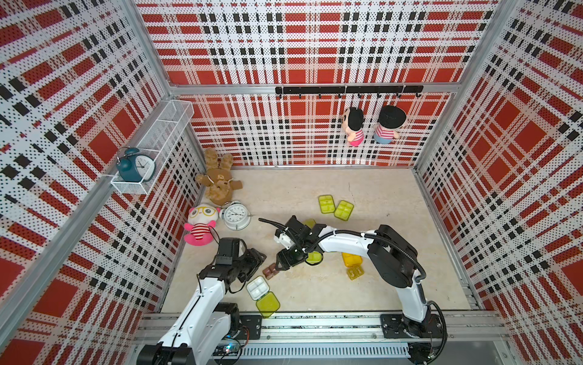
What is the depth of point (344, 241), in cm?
58.5
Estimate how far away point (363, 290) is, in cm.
84.0
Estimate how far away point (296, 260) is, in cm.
78.1
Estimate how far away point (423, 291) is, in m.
0.573
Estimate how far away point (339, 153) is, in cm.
124.3
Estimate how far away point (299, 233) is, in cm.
72.2
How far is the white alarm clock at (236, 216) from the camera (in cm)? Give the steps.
Real span ≈ 13.7 cm
Opposite edges: (236, 201), (236, 230)
Span in pixels = 230 − 201 = 29 px
Focal length ≈ 220 px
Depth = focal length × real span / span in pixels = 220 × 13.7 / 29 = 103.9 cm
